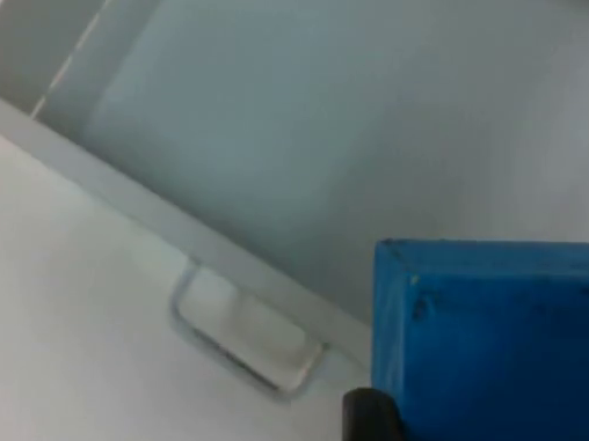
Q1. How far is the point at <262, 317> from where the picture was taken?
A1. 12.2 inches.

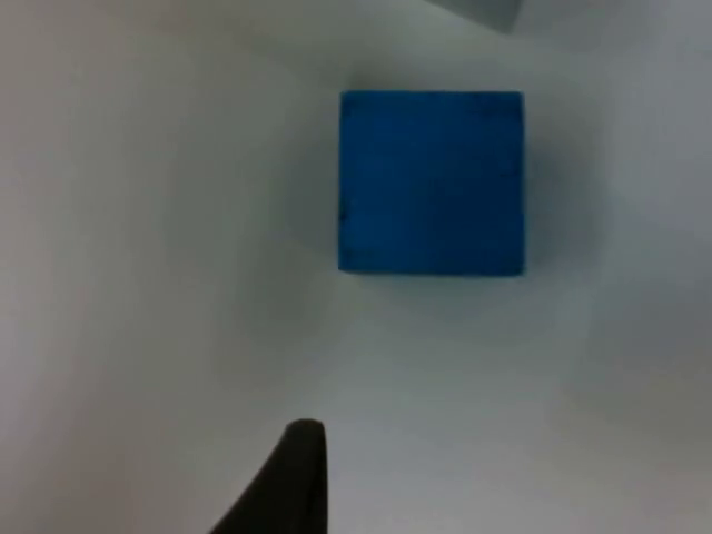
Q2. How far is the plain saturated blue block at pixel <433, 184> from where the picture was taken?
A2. 7.1 inches.

